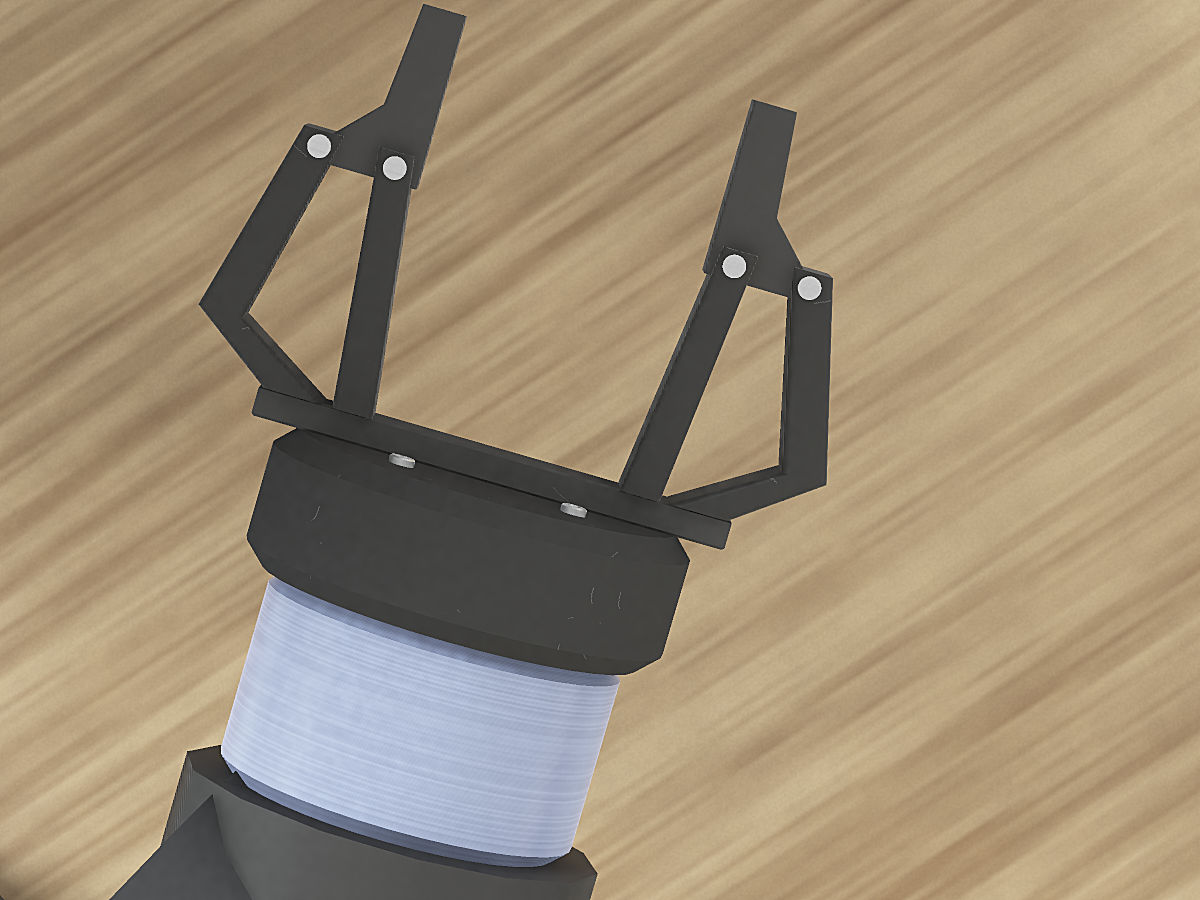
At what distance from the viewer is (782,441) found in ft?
2.915

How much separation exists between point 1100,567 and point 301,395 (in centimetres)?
36.1

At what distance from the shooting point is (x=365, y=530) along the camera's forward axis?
2.807 feet

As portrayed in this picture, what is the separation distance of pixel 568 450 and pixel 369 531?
1.105 feet

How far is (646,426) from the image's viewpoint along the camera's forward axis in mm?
884

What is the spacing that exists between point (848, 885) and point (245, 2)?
0.277 meters

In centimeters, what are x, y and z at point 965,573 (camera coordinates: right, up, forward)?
(9.5, -3.2, 118.8)

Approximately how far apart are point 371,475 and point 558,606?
1.68 inches

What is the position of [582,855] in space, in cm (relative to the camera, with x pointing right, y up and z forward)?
(-0.3, -8.0, 91.1)

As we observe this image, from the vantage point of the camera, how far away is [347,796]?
33.97 inches

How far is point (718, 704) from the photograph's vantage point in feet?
3.898

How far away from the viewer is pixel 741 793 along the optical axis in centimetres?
118.8

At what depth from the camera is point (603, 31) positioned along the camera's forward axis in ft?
3.909

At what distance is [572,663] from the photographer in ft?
2.835

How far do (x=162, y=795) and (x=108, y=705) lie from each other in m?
0.027

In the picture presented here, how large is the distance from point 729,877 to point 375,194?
0.357 metres

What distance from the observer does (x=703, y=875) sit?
3.895ft

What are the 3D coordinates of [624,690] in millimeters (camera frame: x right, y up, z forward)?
(6, -62, 1188)
